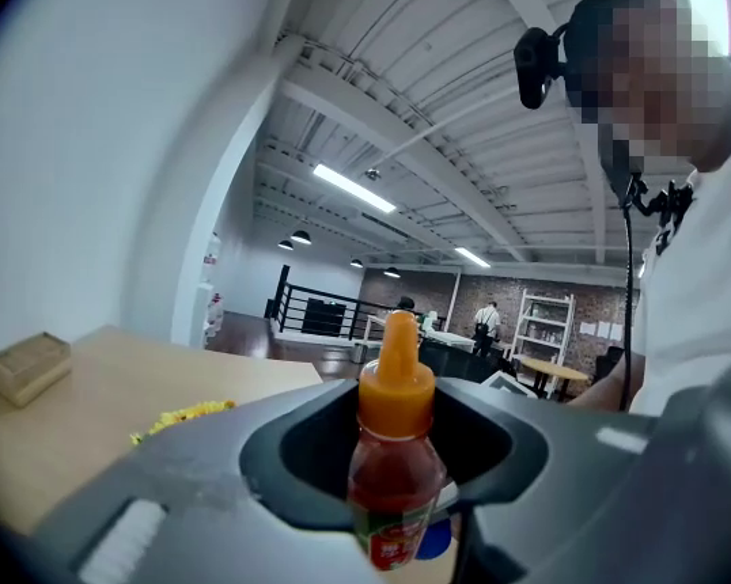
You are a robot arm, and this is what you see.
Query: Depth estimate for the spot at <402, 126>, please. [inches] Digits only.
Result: 66.0
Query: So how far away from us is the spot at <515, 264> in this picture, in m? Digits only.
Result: 3.801
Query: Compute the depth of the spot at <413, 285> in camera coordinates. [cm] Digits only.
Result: 559.2
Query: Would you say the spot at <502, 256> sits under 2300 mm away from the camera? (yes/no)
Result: no
